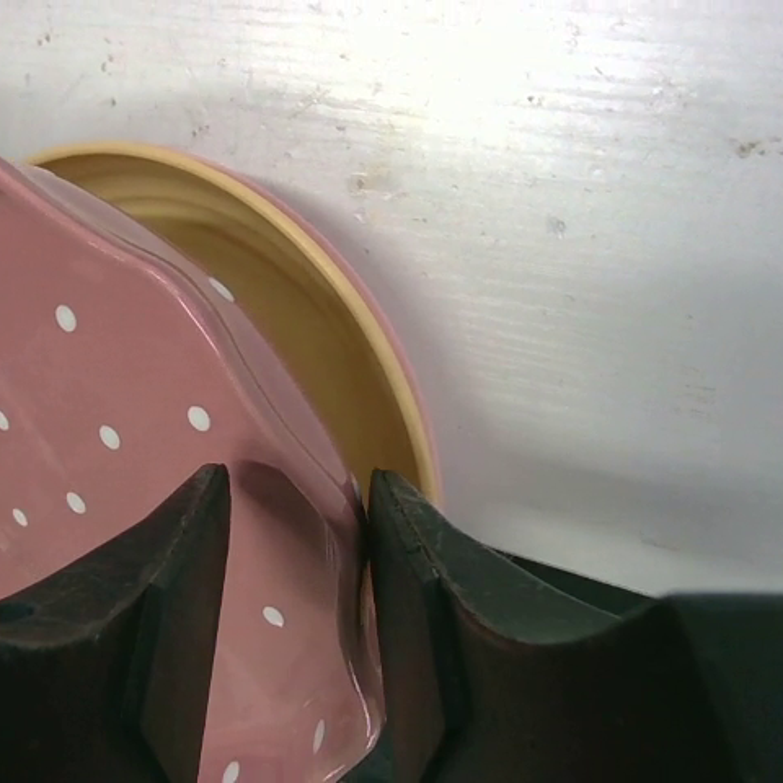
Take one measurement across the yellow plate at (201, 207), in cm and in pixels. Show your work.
Real size: about 12.9 cm
Edge pixels: (116, 142), (433, 448)
Size in pixels = sqrt((433 - 116)^2 + (448 - 142)^2) = 441 px
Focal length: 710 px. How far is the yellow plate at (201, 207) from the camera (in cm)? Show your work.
Distance from the camera = focal length * real size / size in pixels = 710 * 12.9 / 441 = 20.8 cm
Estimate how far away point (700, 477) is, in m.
0.182
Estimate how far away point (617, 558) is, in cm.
19.5
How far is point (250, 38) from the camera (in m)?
0.202
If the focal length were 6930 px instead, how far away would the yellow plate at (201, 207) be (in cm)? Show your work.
Distance from the camera = focal length * real size / size in pixels = 6930 * 12.9 / 441 = 202.7 cm
